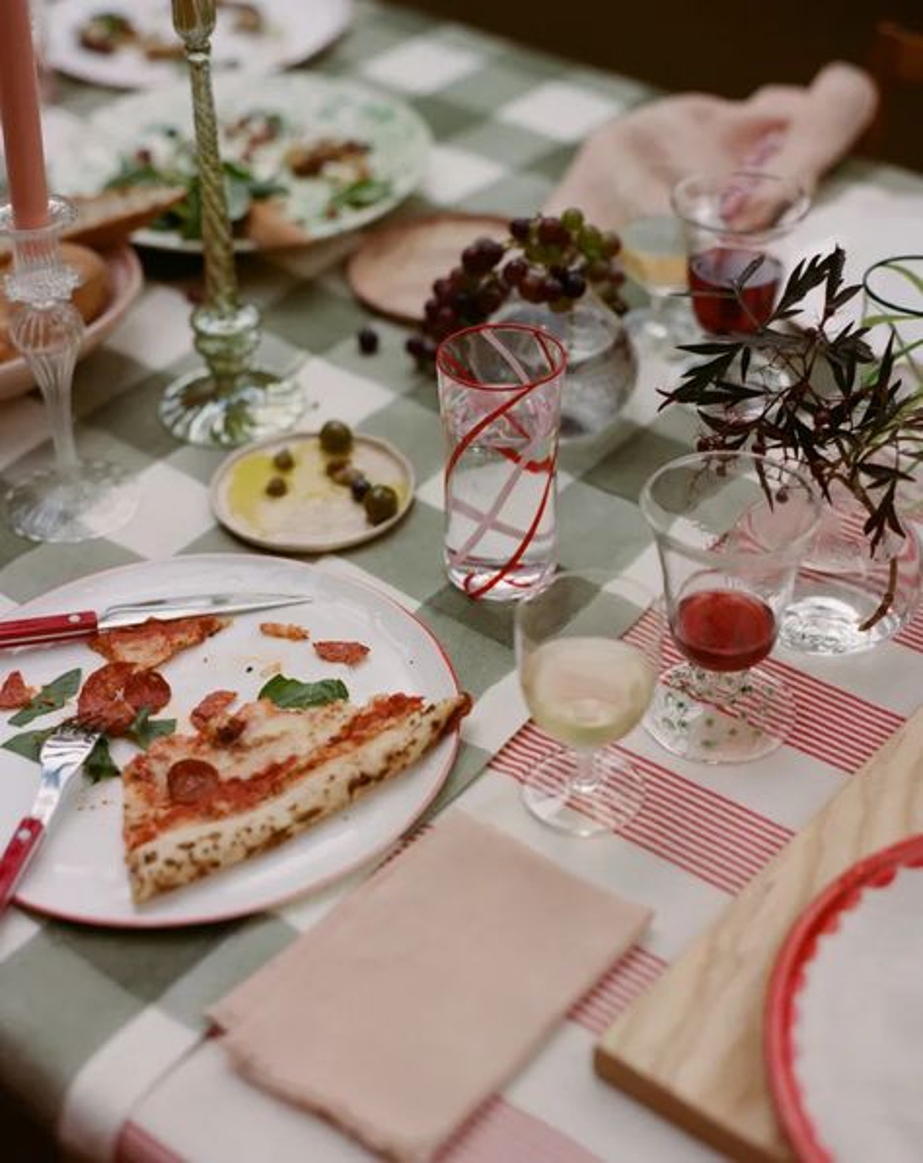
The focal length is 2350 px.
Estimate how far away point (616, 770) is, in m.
1.046
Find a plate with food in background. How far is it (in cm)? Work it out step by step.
Pixel: (263, 156)
Opposite edges: (49, 160), (427, 156)
Span in pixels = sqrt((427 - 49)^2 + (160 - 156)^2) = 378 px
Actual span ≈ 24.6 cm
Distance = focal length * actual span / span in pixels = 2350 * 24.6 / 378 = 152.9 cm
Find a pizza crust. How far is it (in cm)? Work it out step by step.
Pixel: (277, 811)
Opposite edges: (129, 862), (468, 706)
Span in pixels = sqrt((468 - 129)^2 + (862 - 706)^2) = 373 px
Actual span ≈ 15.9 cm
Distance = focal length * actual span / span in pixels = 2350 * 15.9 / 373 = 100.2 cm
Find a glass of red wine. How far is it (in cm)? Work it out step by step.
Pixel: (727, 600)
Opposite edges: (719, 760), (731, 452)
Span in pixels = sqrt((731 - 719)^2 + (760 - 452)^2) = 308 px
Actual span ≈ 13.9 cm
Distance = focal length * actual span / span in pixels = 2350 * 13.9 / 308 = 106.1 cm
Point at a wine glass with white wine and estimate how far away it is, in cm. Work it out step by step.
Pixel: (587, 694)
Opposite edges: (583, 834), (590, 571)
Span in pixels = sqrt((590 - 583)^2 + (834 - 571)^2) = 263 px
Actual span ≈ 11.3 cm
Distance = focal length * actual span / span in pixels = 2350 * 11.3 / 263 = 101.0 cm
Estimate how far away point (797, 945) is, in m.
0.928
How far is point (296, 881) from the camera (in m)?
0.984
